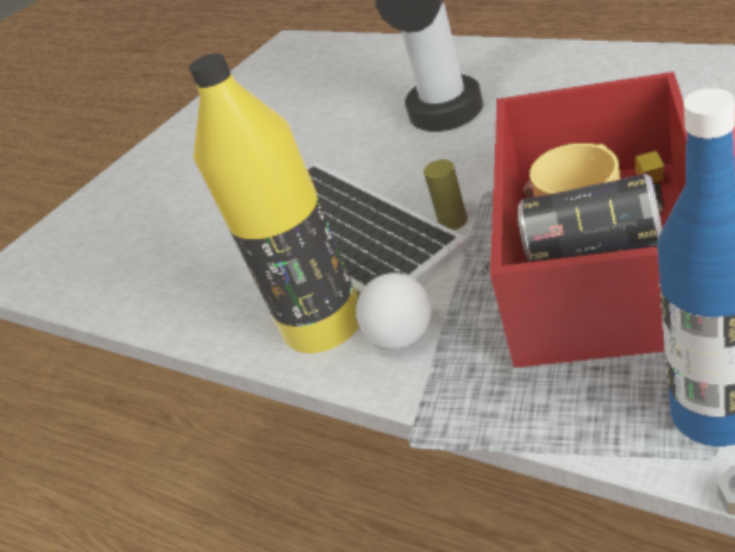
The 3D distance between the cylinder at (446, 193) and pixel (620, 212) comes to 27 centimetres.
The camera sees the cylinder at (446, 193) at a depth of 90 centimetres.
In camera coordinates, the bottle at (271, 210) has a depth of 73 centimetres.
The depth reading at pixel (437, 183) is 89 centimetres.
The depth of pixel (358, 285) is 89 centimetres.
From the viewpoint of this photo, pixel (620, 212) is 67 centimetres away.
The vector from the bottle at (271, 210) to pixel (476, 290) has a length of 24 centimetres.
